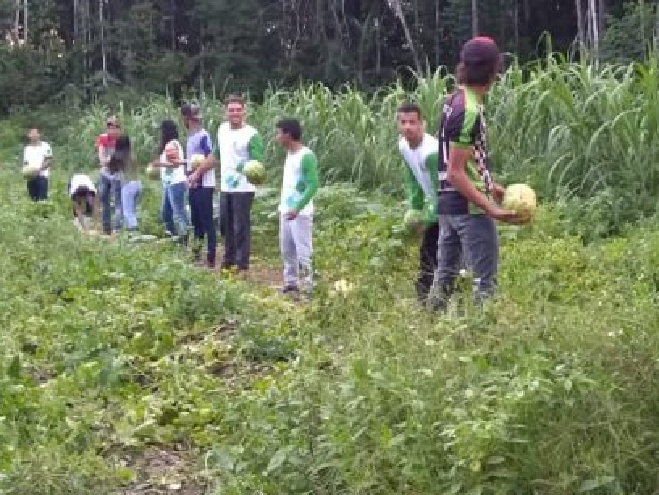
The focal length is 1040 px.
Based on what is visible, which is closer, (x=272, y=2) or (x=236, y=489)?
(x=236, y=489)

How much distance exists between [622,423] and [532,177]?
6801 millimetres

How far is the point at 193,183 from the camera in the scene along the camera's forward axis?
9.75 metres

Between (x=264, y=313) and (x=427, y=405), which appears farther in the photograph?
(x=264, y=313)

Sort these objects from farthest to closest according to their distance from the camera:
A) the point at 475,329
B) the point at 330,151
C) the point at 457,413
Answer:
the point at 330,151 → the point at 475,329 → the point at 457,413

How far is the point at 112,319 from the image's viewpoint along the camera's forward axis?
6.47m

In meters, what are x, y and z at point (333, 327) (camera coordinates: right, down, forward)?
(0.03, 0.41, 5.44)

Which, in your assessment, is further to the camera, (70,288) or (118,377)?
(70,288)

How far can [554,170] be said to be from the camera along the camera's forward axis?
377 inches

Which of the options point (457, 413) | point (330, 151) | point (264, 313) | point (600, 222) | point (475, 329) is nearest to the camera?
point (457, 413)

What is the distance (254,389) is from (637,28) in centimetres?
2006

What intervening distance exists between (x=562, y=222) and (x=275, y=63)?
29.6 metres

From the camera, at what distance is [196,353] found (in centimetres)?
604

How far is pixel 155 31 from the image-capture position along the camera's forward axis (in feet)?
131

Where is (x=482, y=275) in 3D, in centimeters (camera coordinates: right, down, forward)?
(75, 14, 507)

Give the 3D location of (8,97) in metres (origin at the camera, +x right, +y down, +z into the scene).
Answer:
(-10.81, -5.13, 36.85)

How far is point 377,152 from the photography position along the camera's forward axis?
12.8m

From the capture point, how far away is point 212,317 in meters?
6.77

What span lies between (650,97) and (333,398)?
6.05m

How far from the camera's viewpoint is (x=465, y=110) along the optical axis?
498 centimetres

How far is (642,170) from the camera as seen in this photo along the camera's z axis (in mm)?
8796

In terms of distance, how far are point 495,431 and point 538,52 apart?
29.5 meters

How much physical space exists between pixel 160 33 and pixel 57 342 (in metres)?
36.4
